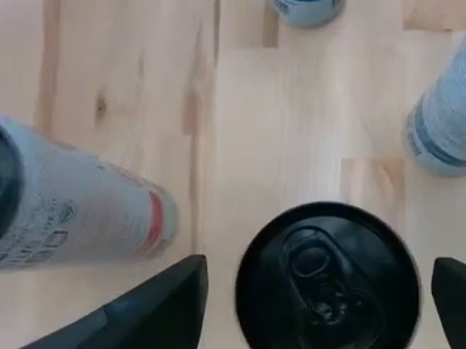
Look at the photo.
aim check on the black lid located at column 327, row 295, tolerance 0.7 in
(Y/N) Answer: Y
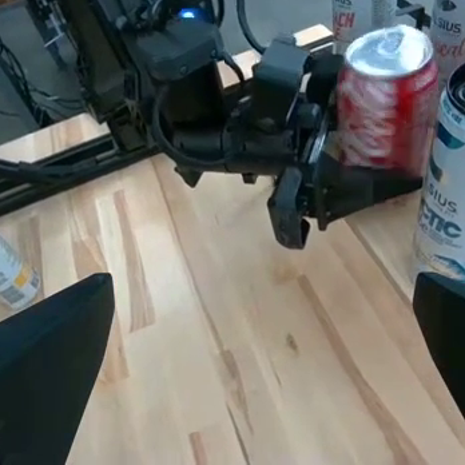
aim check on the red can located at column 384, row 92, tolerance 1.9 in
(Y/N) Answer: N
